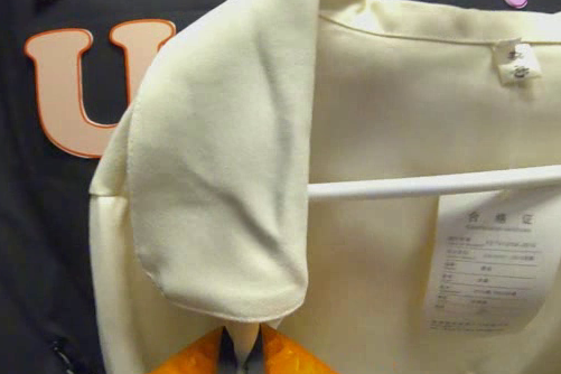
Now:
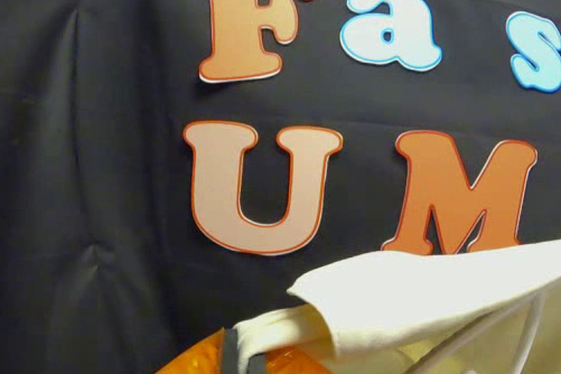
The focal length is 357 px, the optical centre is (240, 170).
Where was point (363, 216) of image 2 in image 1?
hidden
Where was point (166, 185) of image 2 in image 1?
[19, 106]
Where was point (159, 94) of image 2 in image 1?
[6, 19]
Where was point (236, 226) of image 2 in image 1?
[83, 131]
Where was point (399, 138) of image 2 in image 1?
hidden
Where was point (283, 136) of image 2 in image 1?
[116, 32]
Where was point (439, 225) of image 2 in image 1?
hidden
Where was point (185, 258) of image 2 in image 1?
[44, 175]
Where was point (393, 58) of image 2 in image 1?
out of view
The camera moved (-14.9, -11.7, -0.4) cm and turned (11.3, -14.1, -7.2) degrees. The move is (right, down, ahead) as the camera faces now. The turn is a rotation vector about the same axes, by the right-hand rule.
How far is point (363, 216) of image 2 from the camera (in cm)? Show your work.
Match in image 1: hidden, so can't triangulate
Depth by eye ≈ 77.2 cm
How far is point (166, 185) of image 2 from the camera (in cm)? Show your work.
Match in image 1: (19, 106)
Lens distortion: too large to triangulate
Depth by eye ≈ 90.4 cm
